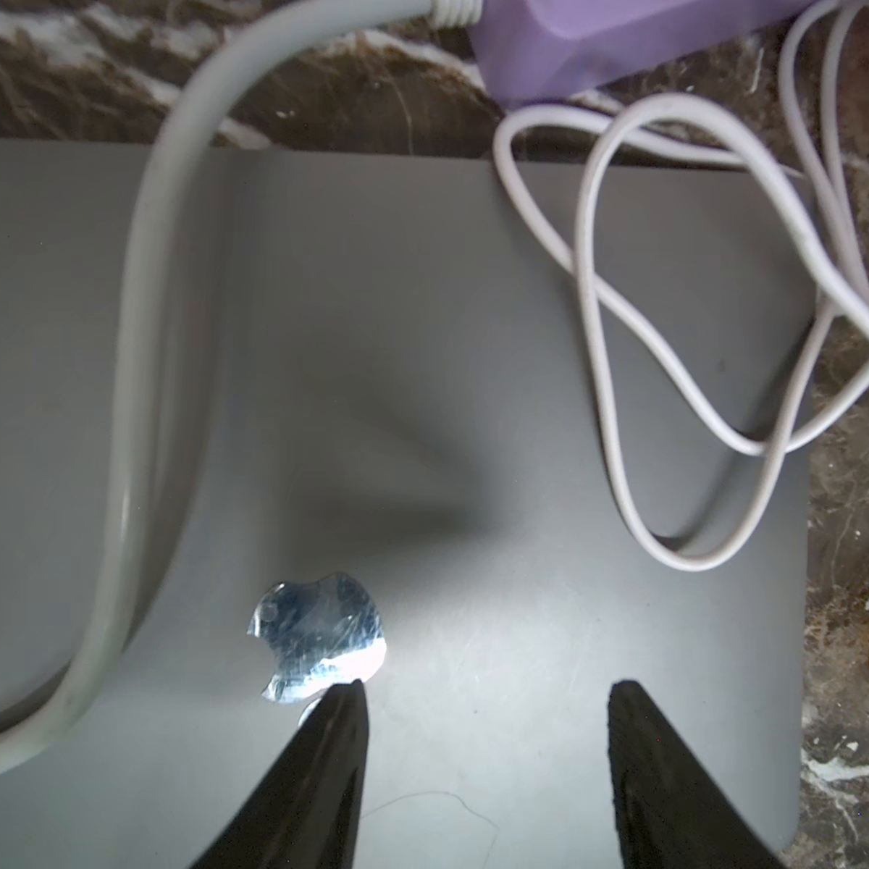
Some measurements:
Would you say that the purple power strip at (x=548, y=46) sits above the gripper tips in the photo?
yes
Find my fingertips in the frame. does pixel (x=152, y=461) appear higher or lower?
higher
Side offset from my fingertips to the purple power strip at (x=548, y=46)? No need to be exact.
14 mm right
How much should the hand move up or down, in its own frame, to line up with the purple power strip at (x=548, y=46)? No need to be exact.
111 mm up
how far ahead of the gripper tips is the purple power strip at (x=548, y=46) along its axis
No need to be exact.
around 67 mm
